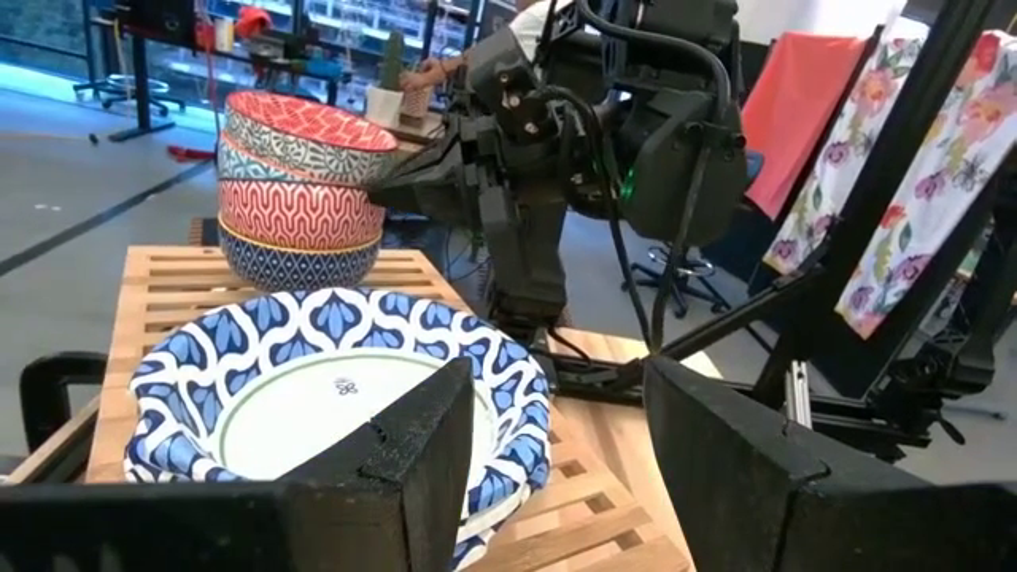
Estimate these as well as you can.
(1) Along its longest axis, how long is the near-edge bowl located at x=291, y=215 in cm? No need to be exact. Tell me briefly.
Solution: Probably 11 centimeters.
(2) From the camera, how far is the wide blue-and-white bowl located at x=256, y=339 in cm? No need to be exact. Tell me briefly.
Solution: That's 27 centimeters.
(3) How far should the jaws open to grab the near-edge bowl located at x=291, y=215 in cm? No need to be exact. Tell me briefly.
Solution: Best guess: 5 centimeters.
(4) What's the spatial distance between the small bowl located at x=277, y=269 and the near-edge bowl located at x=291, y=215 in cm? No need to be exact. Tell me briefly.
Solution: Around 5 centimeters, point to point.
